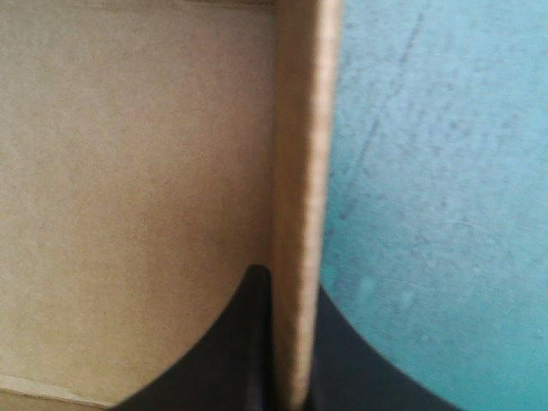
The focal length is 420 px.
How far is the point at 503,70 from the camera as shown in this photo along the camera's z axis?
0.205 meters

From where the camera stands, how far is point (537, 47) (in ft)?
0.667

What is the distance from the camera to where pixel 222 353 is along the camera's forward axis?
7.6cm

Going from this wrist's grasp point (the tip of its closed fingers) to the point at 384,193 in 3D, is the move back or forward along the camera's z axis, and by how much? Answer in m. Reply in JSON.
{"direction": "forward", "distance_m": 0.092}

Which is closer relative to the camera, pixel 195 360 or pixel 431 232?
pixel 195 360

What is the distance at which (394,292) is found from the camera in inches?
8.62

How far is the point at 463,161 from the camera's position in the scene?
21.0 cm

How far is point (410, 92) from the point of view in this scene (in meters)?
0.209

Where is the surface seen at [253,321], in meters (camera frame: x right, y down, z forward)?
(-0.004, 0.028, 0.088)

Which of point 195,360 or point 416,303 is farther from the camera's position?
point 416,303

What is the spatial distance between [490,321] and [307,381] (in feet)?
0.610

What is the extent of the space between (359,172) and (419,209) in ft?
0.116

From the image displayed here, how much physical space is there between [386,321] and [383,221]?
0.053m

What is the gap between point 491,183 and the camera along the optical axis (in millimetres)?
211

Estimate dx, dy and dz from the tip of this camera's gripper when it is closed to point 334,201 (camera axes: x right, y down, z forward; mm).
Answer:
(30, -24, 94)

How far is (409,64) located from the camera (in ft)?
0.683

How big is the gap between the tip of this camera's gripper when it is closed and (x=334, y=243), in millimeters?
101

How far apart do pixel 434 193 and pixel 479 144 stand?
32 millimetres

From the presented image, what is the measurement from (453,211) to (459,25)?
0.090m

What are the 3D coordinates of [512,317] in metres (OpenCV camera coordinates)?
(0.121, 0.067, 0.216)

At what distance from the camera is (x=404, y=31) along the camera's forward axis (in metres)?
0.207

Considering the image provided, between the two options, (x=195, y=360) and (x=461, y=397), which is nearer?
(x=195, y=360)

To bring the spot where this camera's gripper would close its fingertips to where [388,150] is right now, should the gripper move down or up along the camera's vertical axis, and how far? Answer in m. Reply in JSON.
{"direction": "up", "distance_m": 0.050}

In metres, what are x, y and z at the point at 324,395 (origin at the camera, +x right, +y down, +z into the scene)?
(0.008, 0.031, 0.063)

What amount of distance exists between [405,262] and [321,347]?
0.151m
